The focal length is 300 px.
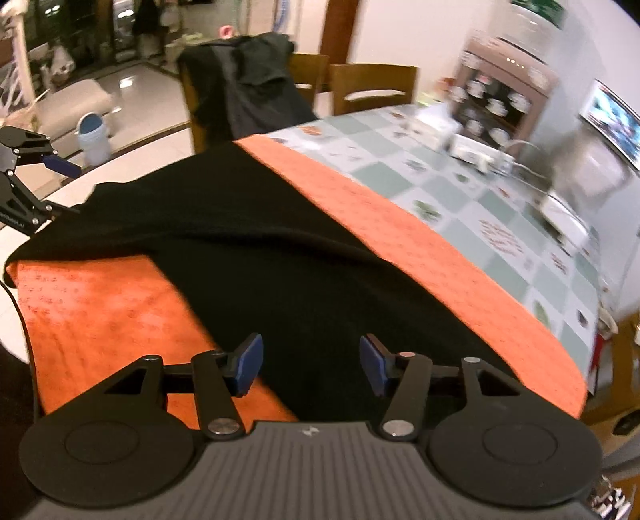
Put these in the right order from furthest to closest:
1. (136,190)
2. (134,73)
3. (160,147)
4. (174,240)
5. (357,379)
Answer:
1. (134,73)
2. (160,147)
3. (136,190)
4. (174,240)
5. (357,379)

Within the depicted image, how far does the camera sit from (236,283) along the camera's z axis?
0.334 metres

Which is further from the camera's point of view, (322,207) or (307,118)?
(307,118)

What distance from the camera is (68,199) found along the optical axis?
4.639 feet

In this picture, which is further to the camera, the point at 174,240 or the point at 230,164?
the point at 230,164

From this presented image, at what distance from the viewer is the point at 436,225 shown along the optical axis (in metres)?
0.487

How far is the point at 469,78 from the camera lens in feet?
2.052

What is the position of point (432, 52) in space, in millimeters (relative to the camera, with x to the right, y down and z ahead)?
(441, -801, 813)

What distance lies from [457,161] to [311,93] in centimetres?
46.9

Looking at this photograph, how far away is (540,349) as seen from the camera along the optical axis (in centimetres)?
34.8

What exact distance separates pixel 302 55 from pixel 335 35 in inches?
103.39

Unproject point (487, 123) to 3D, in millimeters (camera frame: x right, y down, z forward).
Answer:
(497, -418, 666)

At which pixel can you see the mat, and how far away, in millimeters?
(100, 303), 294 millimeters

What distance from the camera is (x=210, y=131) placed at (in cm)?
77.5

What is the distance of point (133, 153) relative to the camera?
176.0 centimetres

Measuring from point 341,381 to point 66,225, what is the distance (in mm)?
462

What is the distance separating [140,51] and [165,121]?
2.906m

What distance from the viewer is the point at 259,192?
0.441 metres
